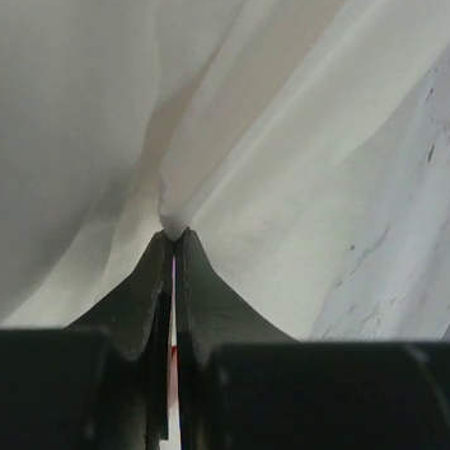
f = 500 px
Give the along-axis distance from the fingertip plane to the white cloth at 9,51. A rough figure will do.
About 15 mm
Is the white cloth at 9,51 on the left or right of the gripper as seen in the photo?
Left
